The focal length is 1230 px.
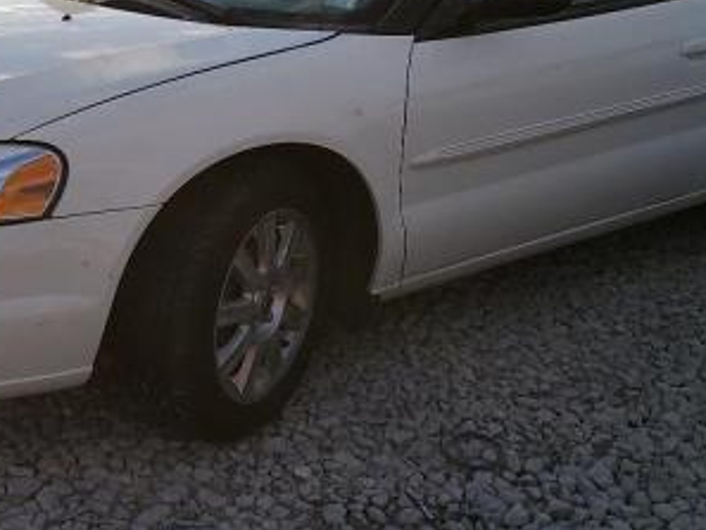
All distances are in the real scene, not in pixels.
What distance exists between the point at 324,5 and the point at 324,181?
0.51m

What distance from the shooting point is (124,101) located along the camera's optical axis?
281cm

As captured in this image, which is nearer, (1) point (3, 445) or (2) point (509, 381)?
(1) point (3, 445)

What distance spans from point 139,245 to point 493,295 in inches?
66.6

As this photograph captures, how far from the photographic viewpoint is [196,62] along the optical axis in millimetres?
2982

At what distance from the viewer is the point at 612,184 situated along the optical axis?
13.1 feet

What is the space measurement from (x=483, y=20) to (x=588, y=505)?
1.30 metres

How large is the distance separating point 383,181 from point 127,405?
0.90 m

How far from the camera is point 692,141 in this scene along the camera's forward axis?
13.9 feet

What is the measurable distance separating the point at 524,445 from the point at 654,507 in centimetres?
38

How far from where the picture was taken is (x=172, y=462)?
3.08 meters

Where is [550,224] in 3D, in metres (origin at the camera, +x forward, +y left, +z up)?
(3.84, -0.60, 0.13)

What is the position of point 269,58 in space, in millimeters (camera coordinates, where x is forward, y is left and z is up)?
(3052, 208, 518)

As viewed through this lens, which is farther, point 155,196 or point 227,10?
point 227,10

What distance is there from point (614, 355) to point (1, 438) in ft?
6.17

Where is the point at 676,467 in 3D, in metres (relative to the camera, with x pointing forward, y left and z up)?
(3.31, -0.83, -0.52)

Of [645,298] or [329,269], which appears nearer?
[329,269]

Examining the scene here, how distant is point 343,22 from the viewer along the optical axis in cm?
328

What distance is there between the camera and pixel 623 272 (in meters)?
4.56

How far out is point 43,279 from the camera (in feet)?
8.90

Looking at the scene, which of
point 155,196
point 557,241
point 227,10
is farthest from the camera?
point 557,241

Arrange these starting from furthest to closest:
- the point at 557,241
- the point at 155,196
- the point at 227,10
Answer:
the point at 557,241 > the point at 227,10 > the point at 155,196

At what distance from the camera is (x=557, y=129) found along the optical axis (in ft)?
12.1
